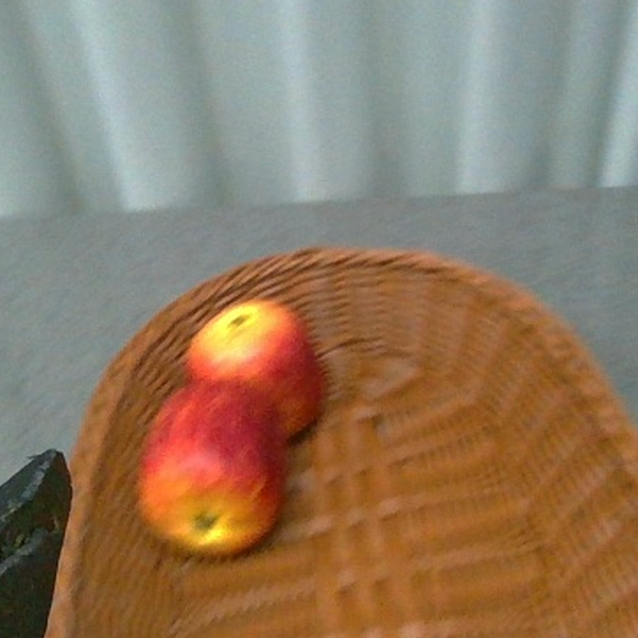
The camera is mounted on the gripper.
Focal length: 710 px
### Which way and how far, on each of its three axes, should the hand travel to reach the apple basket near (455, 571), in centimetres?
Go 6.2 centimeters right, 17.5 centimeters down and 12.6 centimeters forward.

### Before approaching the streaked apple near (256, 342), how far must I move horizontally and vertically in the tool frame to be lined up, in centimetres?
In the gripper's frame, pointing the fingers straight at the streaked apple near (256, 342) calls for a shift of 2.4 centimeters left and 11.2 centimeters down.

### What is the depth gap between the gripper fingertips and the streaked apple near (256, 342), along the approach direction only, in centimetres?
Approx. 20.9 centimeters.

